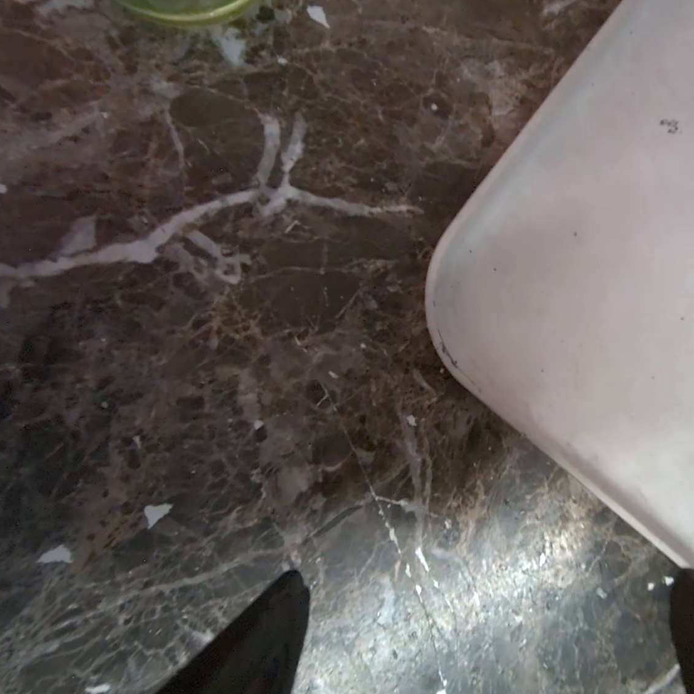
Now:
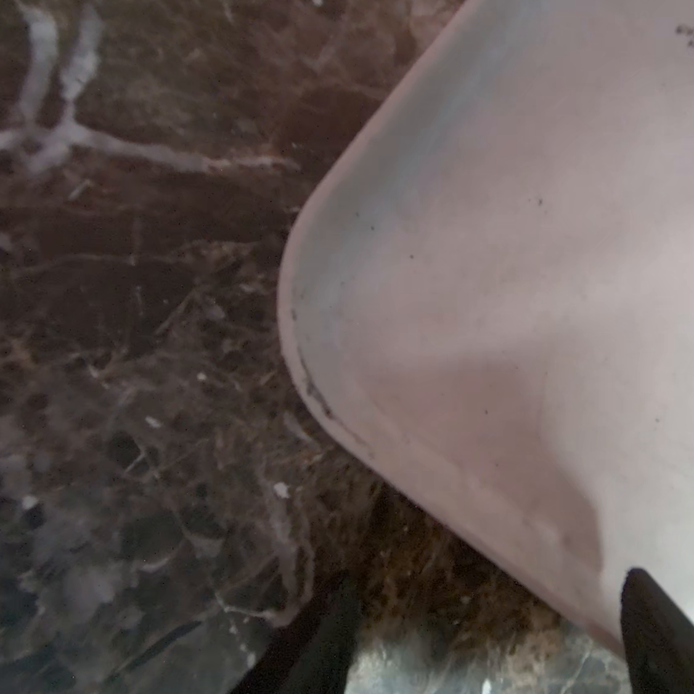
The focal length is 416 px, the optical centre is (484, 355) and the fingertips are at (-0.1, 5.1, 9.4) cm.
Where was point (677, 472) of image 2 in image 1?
[667, 413]
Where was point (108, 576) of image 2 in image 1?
[305, 474]
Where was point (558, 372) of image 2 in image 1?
[588, 345]
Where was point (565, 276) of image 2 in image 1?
[593, 282]
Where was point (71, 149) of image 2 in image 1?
[287, 201]
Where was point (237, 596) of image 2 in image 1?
[383, 489]
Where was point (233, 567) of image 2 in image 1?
[381, 470]
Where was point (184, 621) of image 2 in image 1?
[351, 505]
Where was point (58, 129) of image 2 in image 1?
[279, 189]
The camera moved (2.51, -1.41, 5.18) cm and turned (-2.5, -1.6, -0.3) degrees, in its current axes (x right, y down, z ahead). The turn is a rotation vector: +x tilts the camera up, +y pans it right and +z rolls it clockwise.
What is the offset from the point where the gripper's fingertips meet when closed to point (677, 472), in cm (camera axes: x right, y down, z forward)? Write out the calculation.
In image 1: (667, 413)
Lens distortion: small
Corrected for the turn = (667, 413) rotated by (2.5, 1.6, 0.3) degrees = (680, 396)
Shift in y = 396 - 472 = -76 px
Pixels from centre = 396 - 355 = 41 px
Depth = (focal length · move down - pixels from centre · move ahead) / shift = (416 · (-1.41) - 41 · 5.18) / (-76) = (-586.56 - 212.38) / (-76) = -798.94 / (-76) = 10.5 cm
Right of the camera ≈ 4.9 cm
Down from the camera ≈ 2.8 cm
From the fingertips = (right, down, depth) - fingertips = (4.9, 2.8, 10.5) - (-0.1, 5.1, 9.4) = (5.0, -2.3, 1.1) cm
Between the fingers? no
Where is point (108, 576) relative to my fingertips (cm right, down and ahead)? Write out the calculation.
In image 1: (305, 474)
Lens distortion: small
Corrected for the turn = (305, 474) rotated by (2.5, 1.6, 0.3) degrees = (320, 452)
Shift in x = 320 - 108 = 212 px
Pixels from centre = 320 - 484 = -164 px
Depth = (focal length · move right - pixels from centre · move ahead) / shift = (416 · 2.51 - (-164) · 5.18) / 212 = (1044.16 - (-849.52)) / 212 = 1893.68 / 212 = 8.9 cm
Right of the camera ≈ -8.1 cm
Down from the camera ≈ 4.5 cm
From the fingertips = (right, down, depth) - fingertips = (-8.1, 4.5, 8.9) - (-0.1, 5.1, 9.4) = (-8.0, -0.6, -0.5) cm
Between the fingers? no
